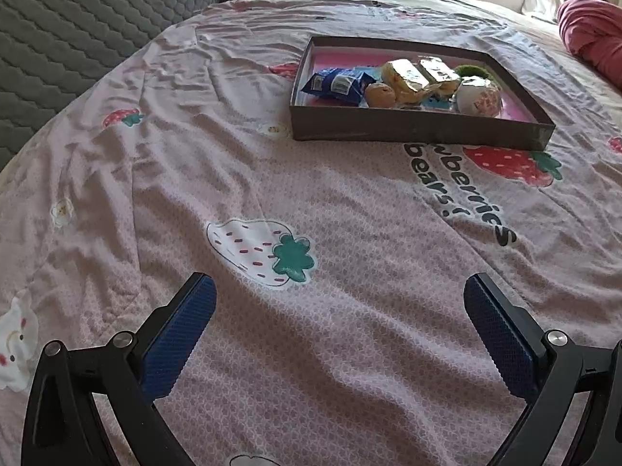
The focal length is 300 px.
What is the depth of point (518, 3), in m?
2.173
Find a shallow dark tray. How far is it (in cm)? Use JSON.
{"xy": [415, 134], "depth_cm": 29.0}
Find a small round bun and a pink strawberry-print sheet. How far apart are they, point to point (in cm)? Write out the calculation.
Small round bun: at (380, 96), depth ≈ 30.8 cm
Pink strawberry-print sheet: at (299, 197), depth ≈ 22.9 cm
Offset across the image ≈ 12.9 cm
Depth offset = 30.8 - 22.9 = 7.9 cm
Straight-line distance = √(offset across the image² + depth offset²) = √(12.9² + 7.9²) = 15.1 cm
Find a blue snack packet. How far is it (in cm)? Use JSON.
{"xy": [335, 85], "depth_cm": 31.7}
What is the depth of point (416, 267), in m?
0.184
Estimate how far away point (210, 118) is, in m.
0.300
